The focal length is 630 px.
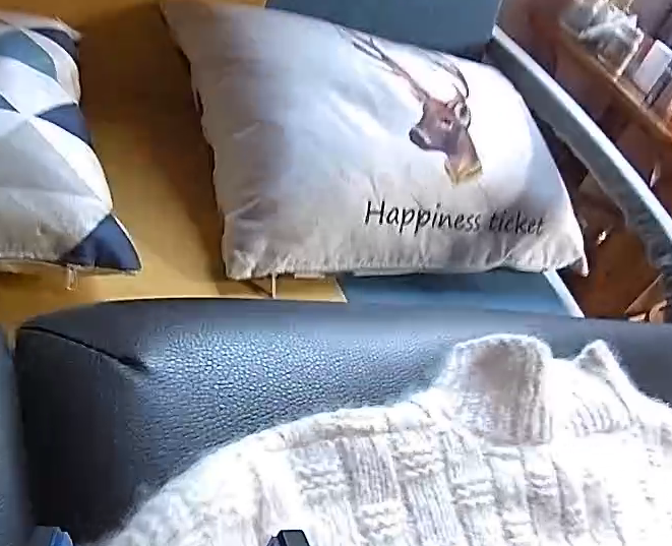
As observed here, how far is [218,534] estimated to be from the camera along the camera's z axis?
14.3 cm

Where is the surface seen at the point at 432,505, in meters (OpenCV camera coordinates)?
(0.034, 0.074, 0.193)

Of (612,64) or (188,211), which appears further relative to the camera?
(612,64)

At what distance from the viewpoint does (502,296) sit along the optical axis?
722 millimetres

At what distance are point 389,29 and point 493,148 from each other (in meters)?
0.216

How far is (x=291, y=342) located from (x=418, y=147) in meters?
0.427

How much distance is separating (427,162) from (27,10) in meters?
0.428

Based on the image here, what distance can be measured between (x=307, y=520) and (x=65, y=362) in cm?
9.3

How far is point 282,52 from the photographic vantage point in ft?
1.915

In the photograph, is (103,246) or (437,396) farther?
(103,246)

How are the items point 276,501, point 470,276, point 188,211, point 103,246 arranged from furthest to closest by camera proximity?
point 470,276, point 188,211, point 103,246, point 276,501

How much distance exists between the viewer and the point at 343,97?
58.7 cm

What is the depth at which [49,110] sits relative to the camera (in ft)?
1.390

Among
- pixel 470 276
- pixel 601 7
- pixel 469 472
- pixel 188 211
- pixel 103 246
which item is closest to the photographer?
pixel 469 472

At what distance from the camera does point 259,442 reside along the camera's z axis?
0.181 m

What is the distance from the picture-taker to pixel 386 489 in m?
0.187

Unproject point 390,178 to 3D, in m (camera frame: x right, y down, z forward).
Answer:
(0.054, -0.090, 0.591)

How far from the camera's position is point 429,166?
0.623 m

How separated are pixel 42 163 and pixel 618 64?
1.153 meters

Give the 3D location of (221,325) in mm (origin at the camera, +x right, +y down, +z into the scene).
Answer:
(-42, 19, 224)

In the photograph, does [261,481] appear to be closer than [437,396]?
Yes

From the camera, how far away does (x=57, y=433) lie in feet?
0.562

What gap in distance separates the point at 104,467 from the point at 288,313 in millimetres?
103
